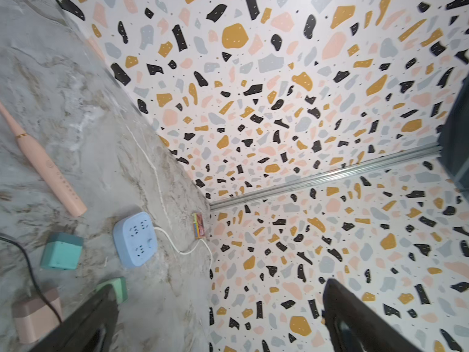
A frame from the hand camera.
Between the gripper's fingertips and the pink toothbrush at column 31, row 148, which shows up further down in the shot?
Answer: The gripper's fingertips
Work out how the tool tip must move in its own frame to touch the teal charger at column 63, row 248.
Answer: Left by 22.4 cm, down by 13.4 cm, forward by 16.0 cm
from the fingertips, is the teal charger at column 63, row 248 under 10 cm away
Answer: No
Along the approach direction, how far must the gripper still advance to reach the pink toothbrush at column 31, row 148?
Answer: Approx. 22.2 cm
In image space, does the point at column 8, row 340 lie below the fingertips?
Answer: Yes
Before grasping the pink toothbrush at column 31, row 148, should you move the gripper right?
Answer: No
